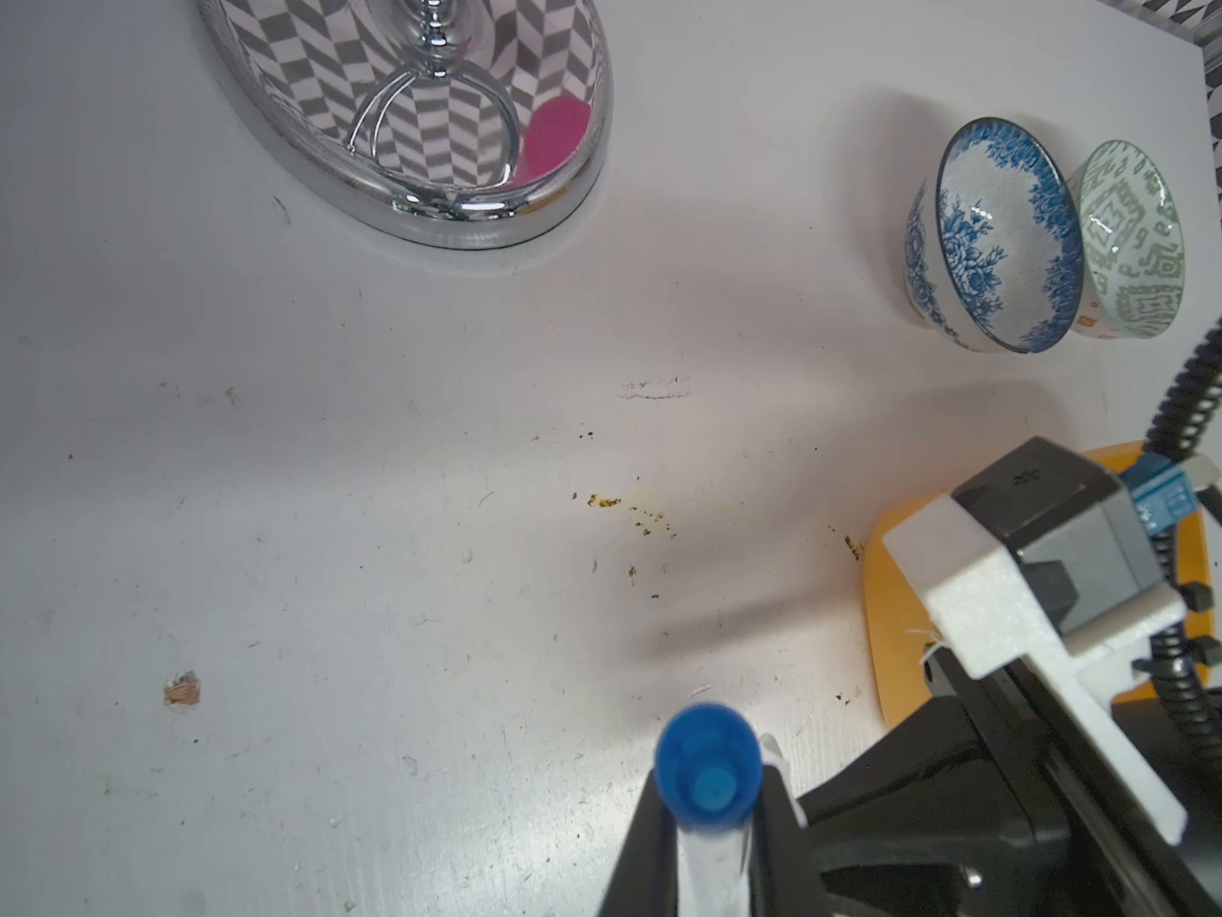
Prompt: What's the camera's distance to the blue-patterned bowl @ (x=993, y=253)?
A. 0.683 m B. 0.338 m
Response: B

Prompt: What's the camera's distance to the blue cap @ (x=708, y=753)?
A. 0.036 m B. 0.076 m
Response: B

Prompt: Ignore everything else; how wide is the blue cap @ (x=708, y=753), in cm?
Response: 1.6 cm.

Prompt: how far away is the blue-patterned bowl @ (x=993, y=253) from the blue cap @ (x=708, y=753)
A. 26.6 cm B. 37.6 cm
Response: B

